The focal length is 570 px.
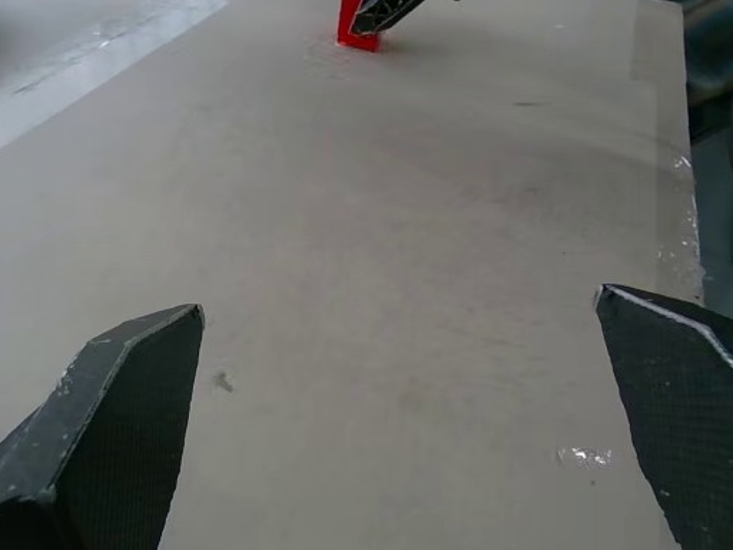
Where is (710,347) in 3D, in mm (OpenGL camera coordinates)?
(44, -9, -72)

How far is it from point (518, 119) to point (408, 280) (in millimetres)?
171

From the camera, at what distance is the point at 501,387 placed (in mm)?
217

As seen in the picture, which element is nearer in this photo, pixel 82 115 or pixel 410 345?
pixel 410 345

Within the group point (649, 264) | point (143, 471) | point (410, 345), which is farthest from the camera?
point (649, 264)

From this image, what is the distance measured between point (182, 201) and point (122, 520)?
0.756ft

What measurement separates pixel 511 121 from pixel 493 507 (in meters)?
0.26

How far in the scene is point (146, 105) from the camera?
0.34 m

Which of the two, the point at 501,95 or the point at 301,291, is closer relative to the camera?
the point at 301,291

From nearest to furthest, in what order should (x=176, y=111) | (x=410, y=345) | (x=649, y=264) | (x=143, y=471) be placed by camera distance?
(x=143, y=471) < (x=410, y=345) < (x=649, y=264) < (x=176, y=111)

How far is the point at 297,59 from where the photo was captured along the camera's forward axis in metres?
0.39

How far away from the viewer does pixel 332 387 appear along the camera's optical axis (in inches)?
8.24

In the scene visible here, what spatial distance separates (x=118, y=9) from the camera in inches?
16.81

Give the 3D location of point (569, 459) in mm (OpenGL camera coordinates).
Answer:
(71, -64, -196)

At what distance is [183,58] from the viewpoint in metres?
0.38

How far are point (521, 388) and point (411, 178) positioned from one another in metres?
0.14

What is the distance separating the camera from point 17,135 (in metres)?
0.31

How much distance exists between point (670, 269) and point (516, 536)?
0.17m

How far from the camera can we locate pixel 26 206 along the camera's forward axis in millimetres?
266

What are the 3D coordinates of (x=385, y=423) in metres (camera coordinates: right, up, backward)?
(0.007, -0.053, -0.200)

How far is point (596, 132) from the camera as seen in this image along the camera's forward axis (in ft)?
1.20

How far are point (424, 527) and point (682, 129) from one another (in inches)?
13.55

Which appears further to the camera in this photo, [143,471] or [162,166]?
[162,166]
